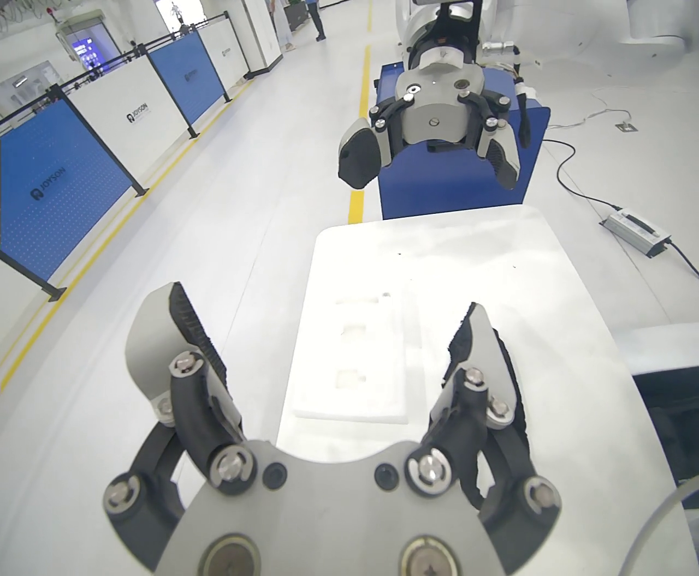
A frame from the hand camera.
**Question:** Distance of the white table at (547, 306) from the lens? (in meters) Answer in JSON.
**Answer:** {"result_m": 0.494}

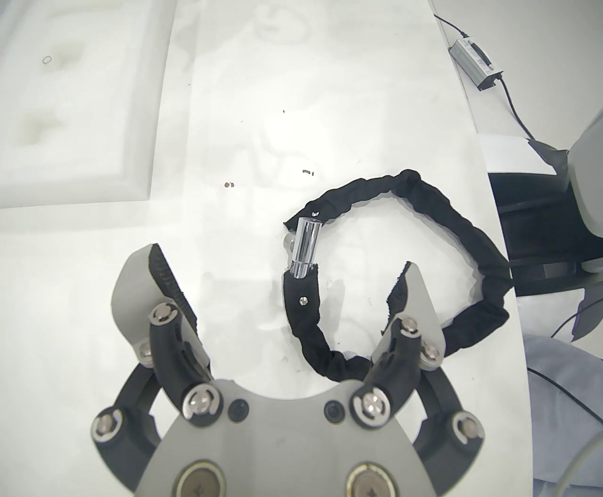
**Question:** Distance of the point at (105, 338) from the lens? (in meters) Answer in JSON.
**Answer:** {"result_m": 0.183}

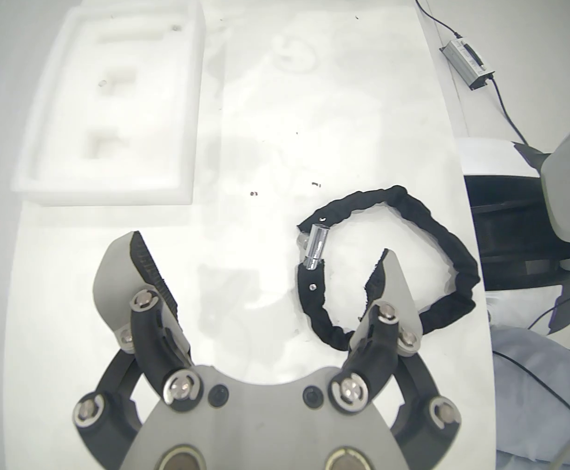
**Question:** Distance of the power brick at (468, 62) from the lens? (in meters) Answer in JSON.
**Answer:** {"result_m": 1.096}

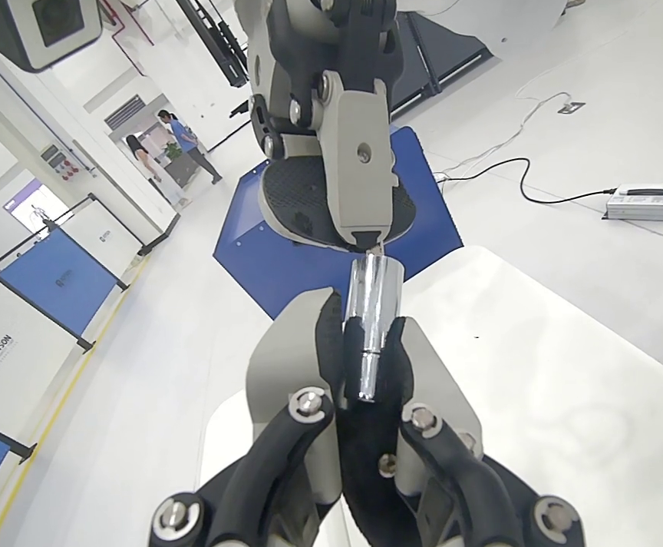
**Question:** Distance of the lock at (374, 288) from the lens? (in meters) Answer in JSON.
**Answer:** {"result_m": 0.120}

